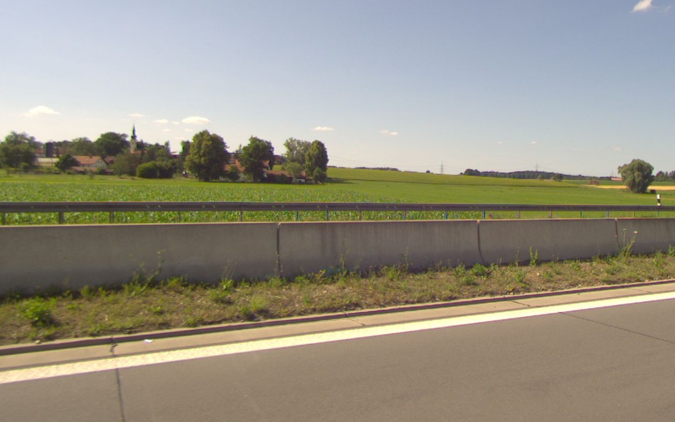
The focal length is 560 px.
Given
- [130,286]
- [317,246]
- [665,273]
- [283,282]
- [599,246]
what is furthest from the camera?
[599,246]

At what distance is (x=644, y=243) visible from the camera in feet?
36.1

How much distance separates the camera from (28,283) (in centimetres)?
677

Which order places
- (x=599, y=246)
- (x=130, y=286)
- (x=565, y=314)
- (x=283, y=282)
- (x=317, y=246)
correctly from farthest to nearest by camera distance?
1. (x=599, y=246)
2. (x=317, y=246)
3. (x=283, y=282)
4. (x=130, y=286)
5. (x=565, y=314)

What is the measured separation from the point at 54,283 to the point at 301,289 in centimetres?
277

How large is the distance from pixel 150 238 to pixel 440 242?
14.3 ft

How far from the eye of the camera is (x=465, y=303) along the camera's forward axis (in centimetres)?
715

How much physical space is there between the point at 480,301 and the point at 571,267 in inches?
110

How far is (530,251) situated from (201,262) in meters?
5.40

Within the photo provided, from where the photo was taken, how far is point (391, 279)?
7821mm

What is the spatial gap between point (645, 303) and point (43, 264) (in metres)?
7.59

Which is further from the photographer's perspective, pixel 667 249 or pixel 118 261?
pixel 667 249

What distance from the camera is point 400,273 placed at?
811cm

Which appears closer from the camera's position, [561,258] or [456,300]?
[456,300]

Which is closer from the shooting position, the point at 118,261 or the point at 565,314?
the point at 565,314

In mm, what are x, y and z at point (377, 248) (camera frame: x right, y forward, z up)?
(628, 8579, -557)

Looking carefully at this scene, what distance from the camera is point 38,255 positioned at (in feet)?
22.7

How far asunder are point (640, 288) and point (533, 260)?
1.82 metres

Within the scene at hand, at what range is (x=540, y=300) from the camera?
7145 millimetres

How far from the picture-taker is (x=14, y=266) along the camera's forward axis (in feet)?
22.3

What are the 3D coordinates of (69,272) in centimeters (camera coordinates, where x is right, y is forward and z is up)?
(-308, 696, -68)

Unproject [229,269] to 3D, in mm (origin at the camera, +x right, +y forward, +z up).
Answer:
(-1377, 7510, -723)

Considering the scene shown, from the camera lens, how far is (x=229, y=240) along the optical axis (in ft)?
25.3
